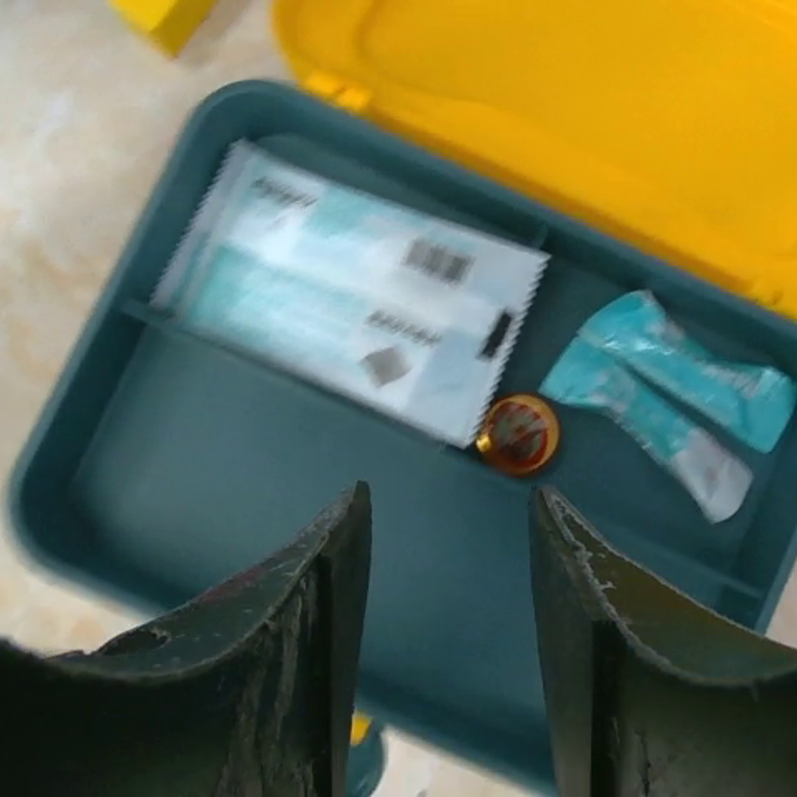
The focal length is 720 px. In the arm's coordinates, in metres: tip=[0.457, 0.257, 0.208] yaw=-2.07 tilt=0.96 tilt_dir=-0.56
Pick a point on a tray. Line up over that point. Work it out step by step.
Tray: pixel (449, 507)
Going straight down, the gripper lands at: (432, 490)
Gap right in the picture ~ 0.006 m
Gap up in the picture ~ -0.005 m
Picture right, in the arm's axes = (cos(yaw), sin(yaw)) = (cos(-2.07), sin(-2.07)) = (-0.479, -0.878)
Picture up, in the arm's axes = (-sin(yaw), cos(yaw)) = (0.878, -0.479)
Move = gap right * picture right + gap up * picture up = 0.006 * (-0.479, -0.878) + (-0.005) * (0.878, -0.479) = (-0.007, -0.003) m
New position = tip + move = (0.457, 0.257) + (-0.007, -0.003) = (0.450, 0.254) m
Length of the move = sqrt((-0.007)**2 + (-0.003)**2) = 0.008 m
Lined up already (within 0.02 m)? 0.008 < 0.02, so yes
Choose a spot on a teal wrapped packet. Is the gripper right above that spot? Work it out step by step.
Teal wrapped packet: pixel (691, 382)
Going straight down, the gripper lands at: (432, 490)
Gap right in the picture ~ 0.082 m
Gap up in the picture ~ 0.035 m
Picture right, in the arm's axes = (cos(yaw), sin(yaw)) = (cos(-2.07), sin(-2.07)) = (-0.479, -0.878)
Picture up, in the arm's axes = (-sin(yaw), cos(yaw)) = (0.878, -0.479)
Move = gap right * picture right + gap up * picture up = 0.082 * (-0.479, -0.878) + 0.035 * (0.878, -0.479) = (-0.009, -0.089) m
New position = tip + move = (0.457, 0.257) + (-0.009, -0.089) = (0.448, 0.168) m
Length of the move = sqrt((-0.009)**2 + (-0.089)**2) = 0.089 m
Lined up (within 0.02 m)? 0.089 >= 0.02, so no
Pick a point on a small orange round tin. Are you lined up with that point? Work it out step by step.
Small orange round tin: pixel (518, 435)
Going straight down, the gripper lands at: (432, 490)
Gap right in the picture ~ 0.027 m
Gap up in the picture ~ 0.018 m
Picture right, in the arm's axes = (cos(yaw), sin(yaw)) = (cos(-2.07), sin(-2.07)) = (-0.479, -0.878)
Picture up, in the arm's axes = (-sin(yaw), cos(yaw)) = (0.878, -0.479)
Move = gap right * picture right + gap up * picture up = 0.027 * (-0.479, -0.878) + 0.018 * (0.878, -0.479) = (0.003, -0.032) m
New position = tip + move = (0.457, 0.257) + (0.003, -0.032) = (0.460, 0.225) m
Length of the move = sqrt(0.003**2 + (-0.032)**2) = 0.032 m
Lined up (within 0.02 m)? 0.032 >= 0.02, so no
